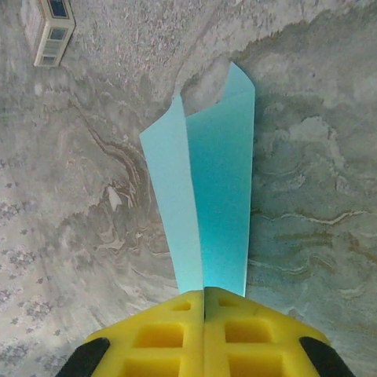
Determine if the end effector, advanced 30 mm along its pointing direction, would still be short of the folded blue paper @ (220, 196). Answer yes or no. yes
